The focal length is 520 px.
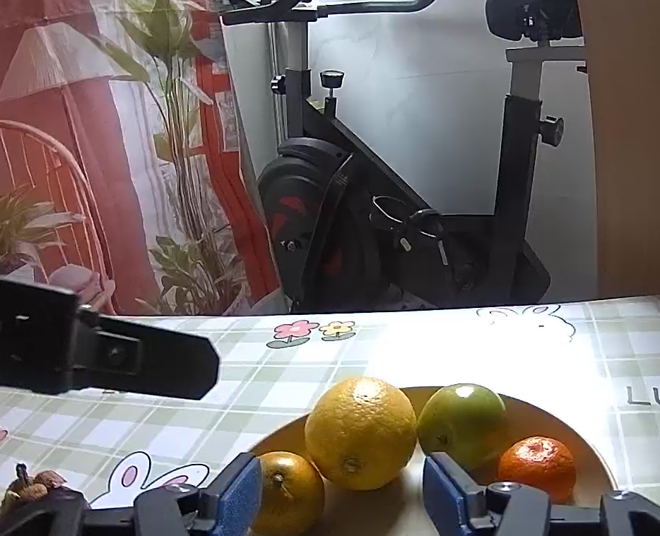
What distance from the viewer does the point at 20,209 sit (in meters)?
0.719

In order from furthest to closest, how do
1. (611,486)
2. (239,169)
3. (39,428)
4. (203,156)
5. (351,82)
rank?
(351,82), (239,169), (203,156), (39,428), (611,486)

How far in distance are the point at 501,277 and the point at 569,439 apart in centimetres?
81.3

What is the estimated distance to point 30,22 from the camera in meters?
0.711

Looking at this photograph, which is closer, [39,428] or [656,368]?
[656,368]

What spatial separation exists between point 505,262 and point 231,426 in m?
0.774

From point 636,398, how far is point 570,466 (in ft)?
0.353

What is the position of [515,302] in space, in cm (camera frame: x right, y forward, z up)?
(37.3, 101.9, -6.4)

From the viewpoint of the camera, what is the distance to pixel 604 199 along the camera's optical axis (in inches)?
19.68

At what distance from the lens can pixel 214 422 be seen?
35.1 centimetres

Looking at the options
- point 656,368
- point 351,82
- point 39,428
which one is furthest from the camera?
point 351,82

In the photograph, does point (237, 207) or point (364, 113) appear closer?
point (237, 207)

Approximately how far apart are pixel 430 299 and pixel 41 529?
1.137 metres

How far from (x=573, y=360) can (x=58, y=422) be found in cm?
40.4

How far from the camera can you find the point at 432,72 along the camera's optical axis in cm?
126.6

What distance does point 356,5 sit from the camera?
48.99 inches

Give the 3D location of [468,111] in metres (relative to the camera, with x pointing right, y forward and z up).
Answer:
(0.338, 1.244, 0.394)

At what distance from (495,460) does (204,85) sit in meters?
1.072

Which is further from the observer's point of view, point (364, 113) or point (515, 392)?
point (364, 113)

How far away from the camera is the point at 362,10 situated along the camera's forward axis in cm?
124.5

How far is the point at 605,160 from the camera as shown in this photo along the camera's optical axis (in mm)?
484

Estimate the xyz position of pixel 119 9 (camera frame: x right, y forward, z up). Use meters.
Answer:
(-0.395, 0.864, 0.503)

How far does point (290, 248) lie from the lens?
55.17 inches
